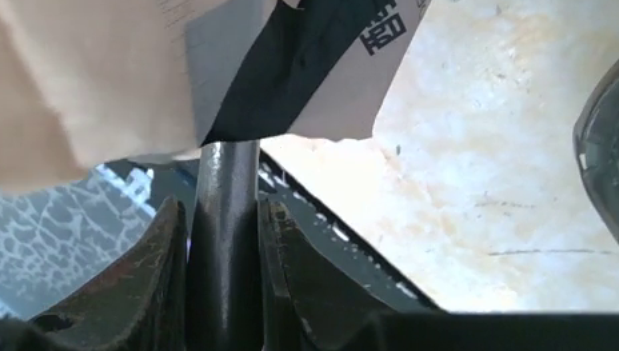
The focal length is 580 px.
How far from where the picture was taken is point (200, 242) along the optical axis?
0.12 m

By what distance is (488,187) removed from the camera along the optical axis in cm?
35.0

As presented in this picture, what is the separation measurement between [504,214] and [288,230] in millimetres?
267

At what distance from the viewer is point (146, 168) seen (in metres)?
0.44

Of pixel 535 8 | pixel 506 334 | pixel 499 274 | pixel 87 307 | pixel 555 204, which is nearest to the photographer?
pixel 506 334

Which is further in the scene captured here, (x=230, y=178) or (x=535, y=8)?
(x=535, y=8)

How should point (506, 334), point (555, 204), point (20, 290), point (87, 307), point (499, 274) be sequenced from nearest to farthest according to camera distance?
point (506, 334), point (87, 307), point (555, 204), point (499, 274), point (20, 290)

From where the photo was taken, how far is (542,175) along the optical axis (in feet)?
1.09

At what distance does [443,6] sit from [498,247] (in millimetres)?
163

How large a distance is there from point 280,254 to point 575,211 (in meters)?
0.28

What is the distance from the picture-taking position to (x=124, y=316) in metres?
0.07

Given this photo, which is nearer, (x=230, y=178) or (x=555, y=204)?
(x=230, y=178)

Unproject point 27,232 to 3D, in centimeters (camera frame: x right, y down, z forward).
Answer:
(-28.5, 5.8, 55.9)

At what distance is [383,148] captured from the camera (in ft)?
1.17

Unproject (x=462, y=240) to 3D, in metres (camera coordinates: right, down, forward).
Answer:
(0.095, 0.041, 0.382)

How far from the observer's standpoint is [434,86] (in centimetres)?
32.1

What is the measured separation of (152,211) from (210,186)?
0.36 m

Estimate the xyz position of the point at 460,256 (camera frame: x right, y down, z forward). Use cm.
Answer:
(9.6, 5.2, 39.1)

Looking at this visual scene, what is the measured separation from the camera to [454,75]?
1.025 ft

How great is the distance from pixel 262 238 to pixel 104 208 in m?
0.41

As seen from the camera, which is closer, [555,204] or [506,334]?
[506,334]

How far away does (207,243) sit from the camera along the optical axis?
0.11 metres
